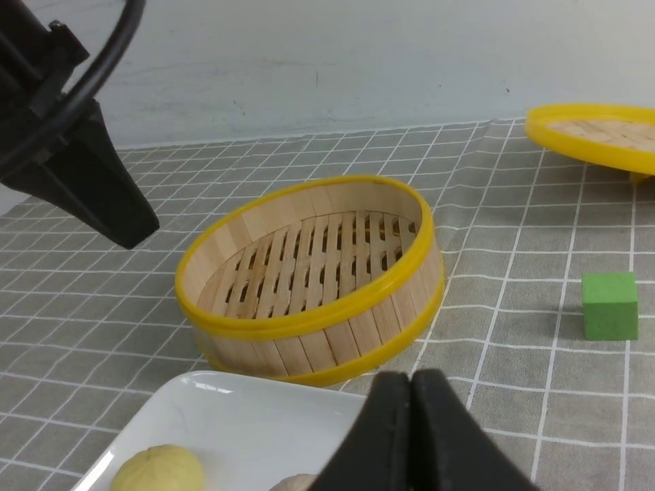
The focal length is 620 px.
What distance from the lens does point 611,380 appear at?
1.302 ft

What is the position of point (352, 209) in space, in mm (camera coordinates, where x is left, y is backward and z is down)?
(-25, -620, -36)

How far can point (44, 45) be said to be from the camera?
27.5cm

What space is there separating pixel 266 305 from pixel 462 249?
19.3 centimetres

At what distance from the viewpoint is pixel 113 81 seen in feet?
3.381

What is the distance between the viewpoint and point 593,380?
40.2 cm

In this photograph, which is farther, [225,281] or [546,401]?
[225,281]

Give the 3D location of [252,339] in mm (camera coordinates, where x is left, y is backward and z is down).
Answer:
(53, -450, 68)

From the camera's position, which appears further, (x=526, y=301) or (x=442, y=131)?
(x=442, y=131)

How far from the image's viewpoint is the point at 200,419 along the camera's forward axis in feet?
1.452

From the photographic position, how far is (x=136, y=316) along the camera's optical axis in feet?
2.084

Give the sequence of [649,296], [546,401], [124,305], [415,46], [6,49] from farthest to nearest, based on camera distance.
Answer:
[415,46], [124,305], [649,296], [546,401], [6,49]

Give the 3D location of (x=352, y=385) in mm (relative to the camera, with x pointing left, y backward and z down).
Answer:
(-19, -459, 105)

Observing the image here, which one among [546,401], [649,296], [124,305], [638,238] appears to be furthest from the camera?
[124,305]

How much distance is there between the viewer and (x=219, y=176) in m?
0.900

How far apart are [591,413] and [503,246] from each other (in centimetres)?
21.1

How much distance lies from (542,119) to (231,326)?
0.401 m

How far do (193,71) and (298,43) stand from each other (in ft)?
0.610

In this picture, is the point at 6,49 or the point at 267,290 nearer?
the point at 6,49

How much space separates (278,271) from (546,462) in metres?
0.281

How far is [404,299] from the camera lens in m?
0.465

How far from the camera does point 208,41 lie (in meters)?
0.916

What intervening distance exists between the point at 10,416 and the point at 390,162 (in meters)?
0.489
